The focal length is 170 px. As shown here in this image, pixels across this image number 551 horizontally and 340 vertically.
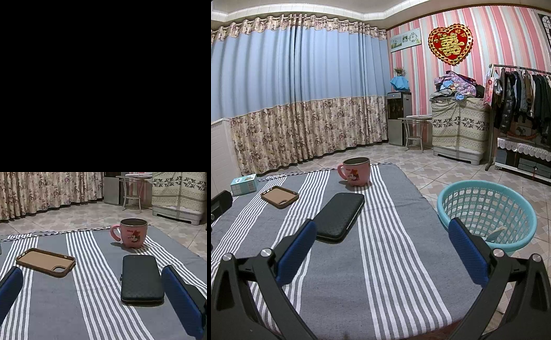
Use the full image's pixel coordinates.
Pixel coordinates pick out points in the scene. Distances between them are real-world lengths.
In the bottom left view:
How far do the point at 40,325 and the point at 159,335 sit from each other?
17.8 cm

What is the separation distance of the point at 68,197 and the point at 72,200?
9.7 cm

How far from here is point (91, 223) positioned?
6.713 ft

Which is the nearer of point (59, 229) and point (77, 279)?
point (77, 279)

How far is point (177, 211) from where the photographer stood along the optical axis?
2048mm

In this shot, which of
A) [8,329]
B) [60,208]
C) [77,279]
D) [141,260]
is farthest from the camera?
[60,208]

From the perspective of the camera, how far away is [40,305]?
0.900ft

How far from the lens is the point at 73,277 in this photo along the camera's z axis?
353 mm

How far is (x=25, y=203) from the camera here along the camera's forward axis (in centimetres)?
219.0

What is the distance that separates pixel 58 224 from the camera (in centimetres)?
202.1

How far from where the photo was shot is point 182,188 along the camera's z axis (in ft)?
6.109

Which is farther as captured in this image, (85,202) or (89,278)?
(85,202)

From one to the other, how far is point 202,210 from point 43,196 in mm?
2321

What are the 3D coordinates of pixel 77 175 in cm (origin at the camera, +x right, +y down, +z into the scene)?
(-43.8, -135.5, 262.8)

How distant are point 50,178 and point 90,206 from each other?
838mm

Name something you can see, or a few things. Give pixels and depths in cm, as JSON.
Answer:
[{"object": "grey striped cloth", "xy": [64, 319], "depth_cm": 25.2}, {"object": "pink mug", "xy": [131, 232], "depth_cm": 44.2}]

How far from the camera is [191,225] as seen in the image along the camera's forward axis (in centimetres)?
195.0

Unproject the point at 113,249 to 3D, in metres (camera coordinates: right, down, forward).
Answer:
(0.028, -0.016, 0.462)
